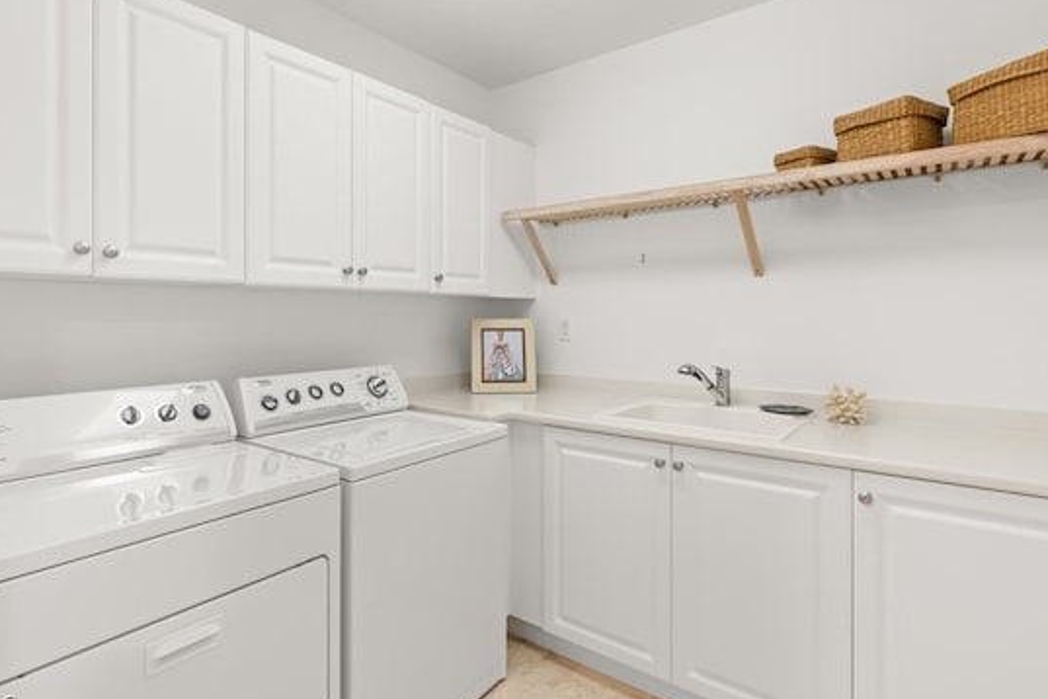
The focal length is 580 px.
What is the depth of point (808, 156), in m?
1.961
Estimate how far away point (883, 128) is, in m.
1.769
